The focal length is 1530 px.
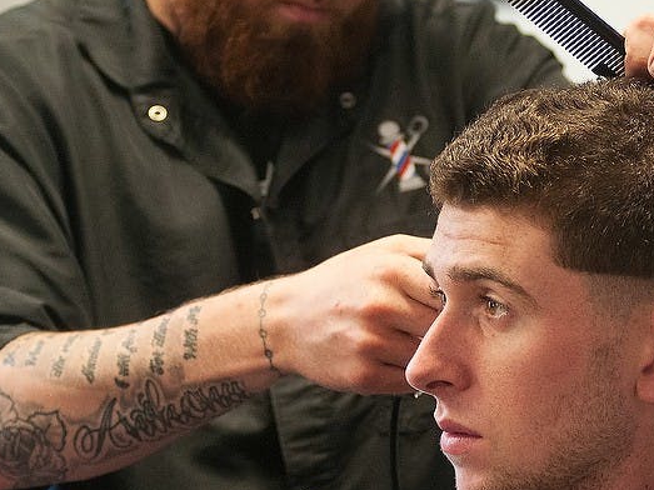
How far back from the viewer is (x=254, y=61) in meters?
1.85

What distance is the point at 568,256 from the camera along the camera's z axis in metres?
1.37

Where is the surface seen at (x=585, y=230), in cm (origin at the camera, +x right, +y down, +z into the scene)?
(23, -1, 137)

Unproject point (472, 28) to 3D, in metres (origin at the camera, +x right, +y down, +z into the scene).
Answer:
(0.19, -0.29, 2.02)

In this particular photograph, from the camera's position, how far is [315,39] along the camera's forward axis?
1.85 m

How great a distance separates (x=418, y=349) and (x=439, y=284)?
0.06m

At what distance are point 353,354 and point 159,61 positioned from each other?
2.03 ft

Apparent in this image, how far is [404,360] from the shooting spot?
1.46 metres

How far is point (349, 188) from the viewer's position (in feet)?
6.23

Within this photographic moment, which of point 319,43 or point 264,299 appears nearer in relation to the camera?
point 264,299

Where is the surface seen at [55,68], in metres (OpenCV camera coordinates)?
(-0.33, -0.21, 1.84)

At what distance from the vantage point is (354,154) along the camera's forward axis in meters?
1.91

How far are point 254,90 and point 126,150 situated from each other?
0.17 metres

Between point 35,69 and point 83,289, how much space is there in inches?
10.9

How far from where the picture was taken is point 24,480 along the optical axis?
1.63 m

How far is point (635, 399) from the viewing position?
1.41 meters

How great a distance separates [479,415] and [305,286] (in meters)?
0.21

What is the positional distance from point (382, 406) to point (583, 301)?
1.62ft

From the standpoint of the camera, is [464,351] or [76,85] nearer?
[464,351]

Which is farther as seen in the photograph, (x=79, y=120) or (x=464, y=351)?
(x=79, y=120)

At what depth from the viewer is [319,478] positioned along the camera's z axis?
70.4 inches
